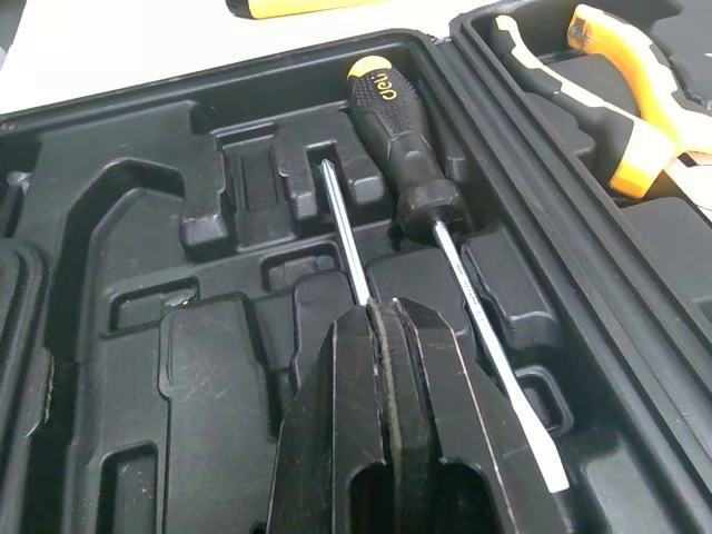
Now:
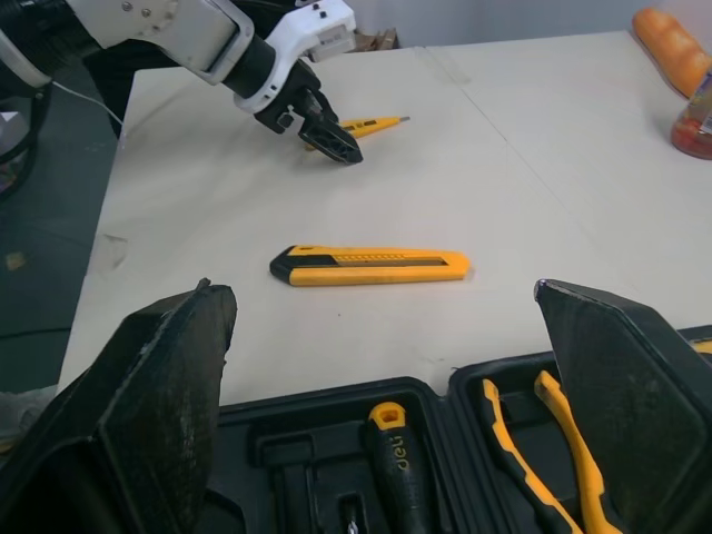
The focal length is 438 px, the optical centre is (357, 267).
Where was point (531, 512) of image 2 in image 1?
[572, 121]
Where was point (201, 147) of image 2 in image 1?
out of view
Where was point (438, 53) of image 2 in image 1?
out of view
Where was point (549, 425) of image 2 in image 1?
[591, 57]
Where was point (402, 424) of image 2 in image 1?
[387, 67]
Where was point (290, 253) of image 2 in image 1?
out of view
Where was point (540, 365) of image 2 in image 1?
[574, 3]
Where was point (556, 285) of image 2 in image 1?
on the gripper
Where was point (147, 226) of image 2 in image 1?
out of view
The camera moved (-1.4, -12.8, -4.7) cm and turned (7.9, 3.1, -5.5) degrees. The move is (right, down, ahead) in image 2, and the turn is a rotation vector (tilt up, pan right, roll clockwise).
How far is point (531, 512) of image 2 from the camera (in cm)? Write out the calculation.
Match in image 1: (572, 121)
Lens distortion: small
With the camera's turn undone = (572, 121) rotated by (-7.9, -3.1, 5.5) degrees = (546, 207)
Disparity in y = 207 − 512 = -305 px
Pixels from centre = 207 − 267 = -60 px
Depth = (focal length × move down − pixels from centre × move ahead) / disparity = (438 × (-12.8) − (-60) × (-4.7)) / (-305) = (-5606.4 − 282) / (-305) = -5888.4 / (-305) = 19.3 cm
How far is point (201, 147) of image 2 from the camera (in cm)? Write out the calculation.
Match in image 1: out of view, so can't triangulate
Depth by eye ≈ 43.5 cm
